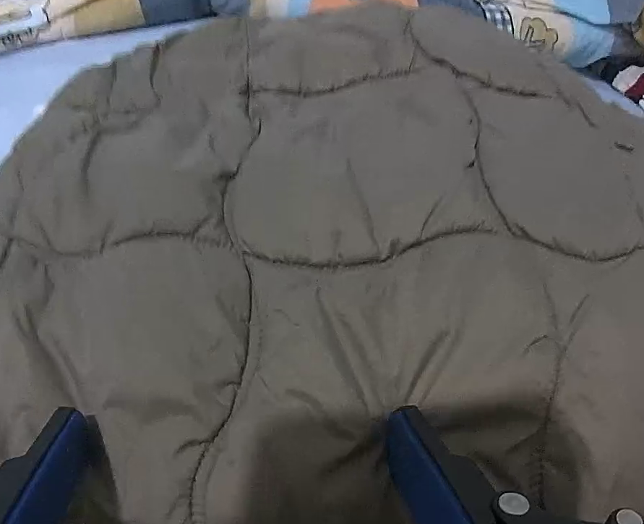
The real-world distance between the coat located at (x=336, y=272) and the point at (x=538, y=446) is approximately 3.2 inches.
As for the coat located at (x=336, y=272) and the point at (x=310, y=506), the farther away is the coat located at (x=336, y=272).
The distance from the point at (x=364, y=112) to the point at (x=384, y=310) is 3.6 inches.
